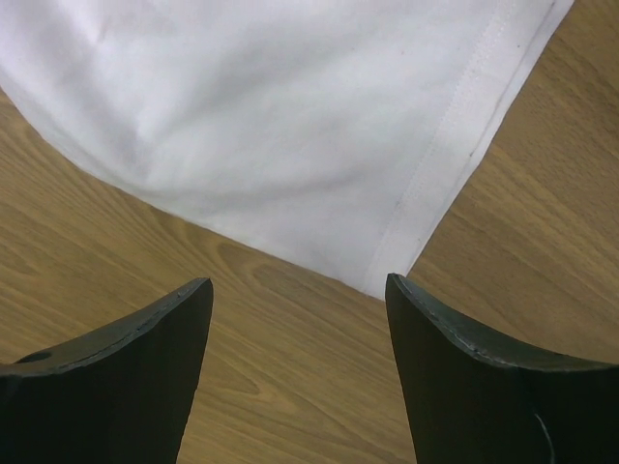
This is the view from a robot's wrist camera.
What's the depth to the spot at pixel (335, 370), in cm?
24.1
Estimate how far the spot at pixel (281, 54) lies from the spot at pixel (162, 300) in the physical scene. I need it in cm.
11.9
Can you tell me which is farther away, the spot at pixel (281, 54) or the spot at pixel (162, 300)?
spot at pixel (281, 54)
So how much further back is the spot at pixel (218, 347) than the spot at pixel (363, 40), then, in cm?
6.7
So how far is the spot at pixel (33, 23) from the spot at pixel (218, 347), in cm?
18.8
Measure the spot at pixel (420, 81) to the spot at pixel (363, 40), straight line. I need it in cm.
3.2
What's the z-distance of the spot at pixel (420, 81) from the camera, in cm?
17.4
